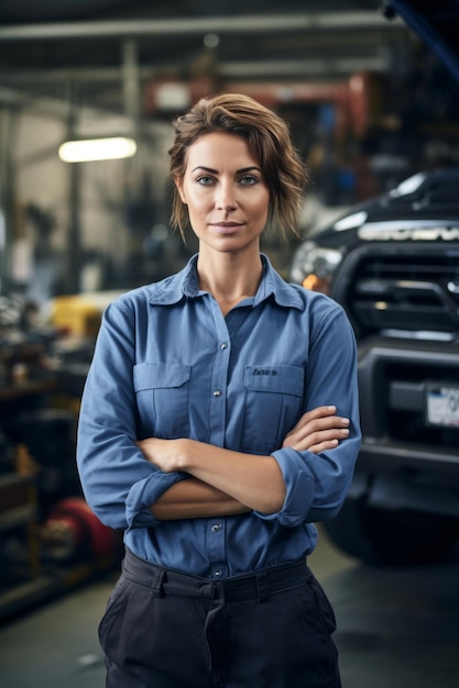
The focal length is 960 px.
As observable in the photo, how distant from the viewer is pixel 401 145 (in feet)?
21.9

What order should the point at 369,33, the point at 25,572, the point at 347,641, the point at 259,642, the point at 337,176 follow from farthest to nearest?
the point at 369,33 > the point at 337,176 > the point at 25,572 > the point at 347,641 > the point at 259,642

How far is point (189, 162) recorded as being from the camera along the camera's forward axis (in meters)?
1.49

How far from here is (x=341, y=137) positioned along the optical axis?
8227 millimetres

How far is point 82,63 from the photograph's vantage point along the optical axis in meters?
13.0

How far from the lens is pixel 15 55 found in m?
12.1

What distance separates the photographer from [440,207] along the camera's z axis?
11.6 feet

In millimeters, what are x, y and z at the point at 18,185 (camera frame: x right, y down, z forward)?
(-2600, -1957, 11758)

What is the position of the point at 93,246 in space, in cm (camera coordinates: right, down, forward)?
(-186, -133, 1304)

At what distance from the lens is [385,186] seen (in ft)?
24.8

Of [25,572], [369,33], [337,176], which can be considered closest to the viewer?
[25,572]

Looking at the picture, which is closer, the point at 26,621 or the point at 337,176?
the point at 26,621

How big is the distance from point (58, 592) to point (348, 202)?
6.06 metres

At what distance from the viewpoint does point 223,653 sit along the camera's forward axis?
1484mm

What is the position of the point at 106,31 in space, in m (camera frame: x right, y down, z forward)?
(-1.31, -3.32, 10.14)

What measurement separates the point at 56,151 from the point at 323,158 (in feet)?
17.0

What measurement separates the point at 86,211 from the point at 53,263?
2.41m

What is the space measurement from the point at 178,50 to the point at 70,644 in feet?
35.7

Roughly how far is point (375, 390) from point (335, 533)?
1.08 meters

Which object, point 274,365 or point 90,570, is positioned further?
point 90,570

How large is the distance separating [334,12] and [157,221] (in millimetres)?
3706

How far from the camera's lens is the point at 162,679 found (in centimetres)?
151

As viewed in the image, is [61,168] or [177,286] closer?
[177,286]
